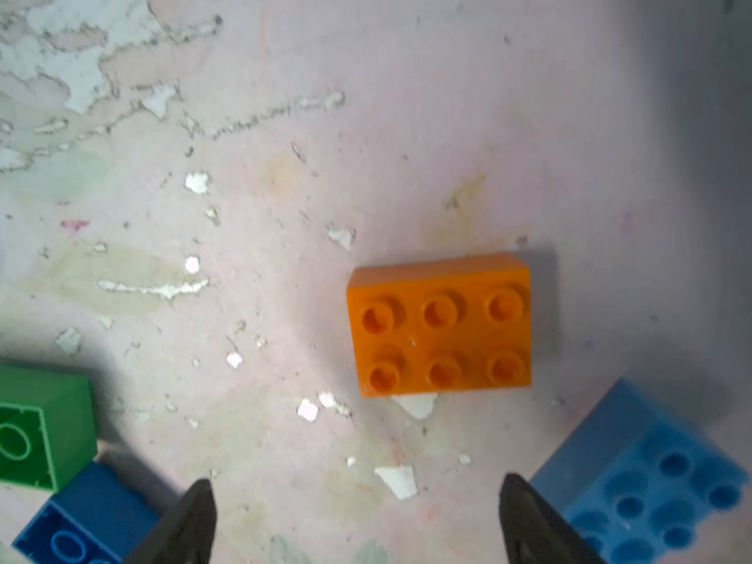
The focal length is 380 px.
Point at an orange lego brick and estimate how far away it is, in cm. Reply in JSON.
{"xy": [441, 326], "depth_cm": 10.0}
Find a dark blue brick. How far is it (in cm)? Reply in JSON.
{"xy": [79, 536], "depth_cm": 14.2}
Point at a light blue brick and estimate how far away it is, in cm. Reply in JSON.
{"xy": [644, 493], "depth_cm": 10.6}
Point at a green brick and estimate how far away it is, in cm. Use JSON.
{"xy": [3, 425], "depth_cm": 12.9}
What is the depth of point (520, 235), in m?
0.113
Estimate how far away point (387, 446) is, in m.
0.137
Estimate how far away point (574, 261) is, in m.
0.113
